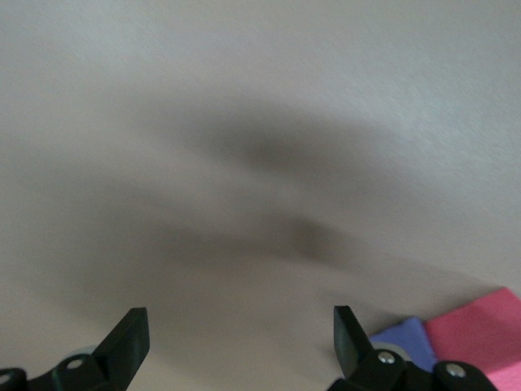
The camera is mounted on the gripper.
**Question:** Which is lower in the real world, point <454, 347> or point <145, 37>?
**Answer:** point <145, 37>

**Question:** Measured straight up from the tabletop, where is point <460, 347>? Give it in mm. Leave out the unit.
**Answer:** 35

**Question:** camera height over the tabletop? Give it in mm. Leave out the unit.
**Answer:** 225

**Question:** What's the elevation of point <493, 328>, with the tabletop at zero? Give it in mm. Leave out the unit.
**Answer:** 31

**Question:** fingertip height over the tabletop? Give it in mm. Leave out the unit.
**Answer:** 86

